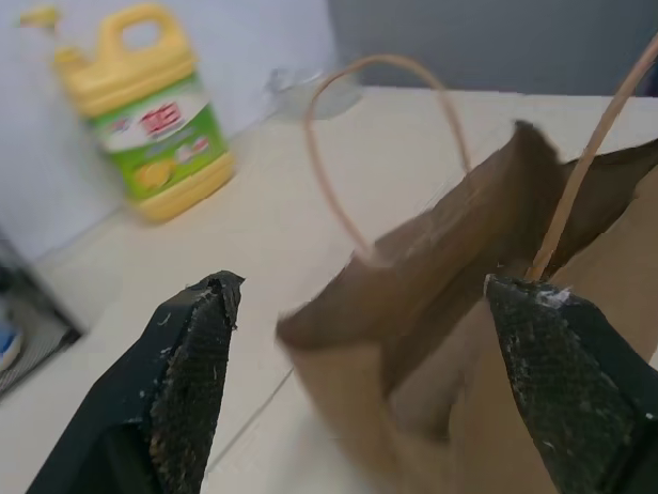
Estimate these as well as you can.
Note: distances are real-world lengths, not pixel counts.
1. how far is it the point at <572, 324> to the point at <181, 93>
50.7 cm
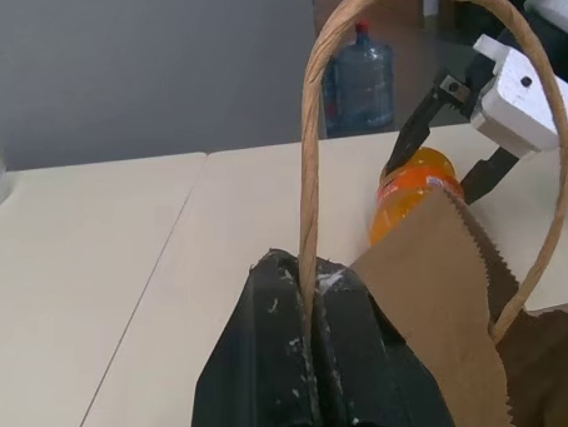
2. how far is it the point at <159, 292> to the point at <255, 282>
34.4 cm
